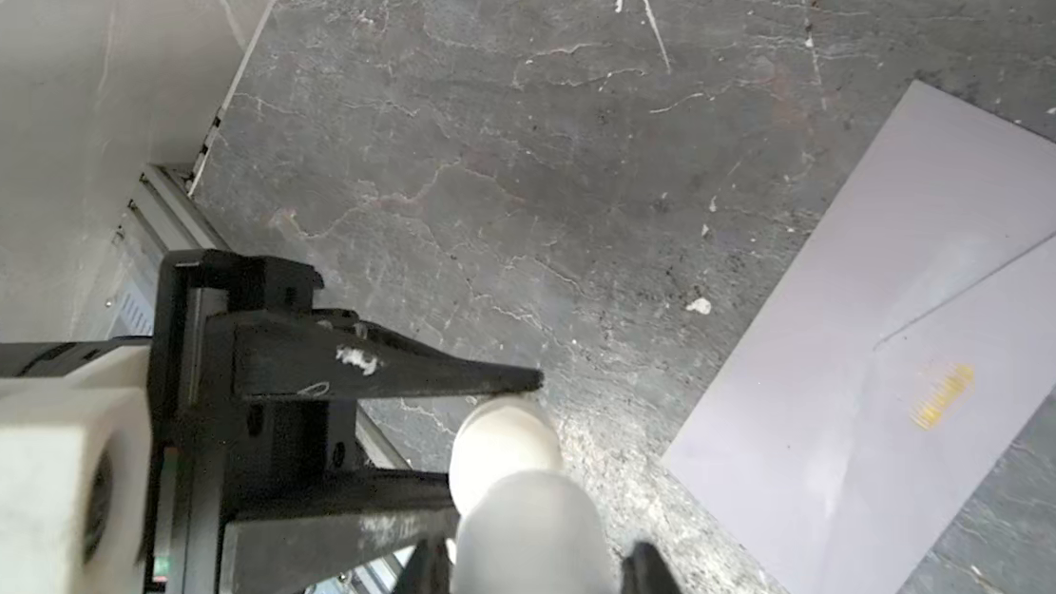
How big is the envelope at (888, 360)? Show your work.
Actual size ≈ 21.9 cm
Endpoints: (747, 549), (1053, 143)
Size in pixels = √((1053 - 747)² + (549 - 143)²) = 508 px
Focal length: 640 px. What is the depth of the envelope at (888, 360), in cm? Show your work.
Depth = focal length × actual size / size in pixels = 640 × 21.9 / 508 = 27.6 cm
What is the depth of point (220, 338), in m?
0.166
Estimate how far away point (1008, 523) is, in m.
0.261
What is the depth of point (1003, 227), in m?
0.277
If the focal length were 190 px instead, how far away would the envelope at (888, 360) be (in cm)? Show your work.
Depth = focal length × actual size / size in pixels = 190 × 21.9 / 508 = 8.2 cm
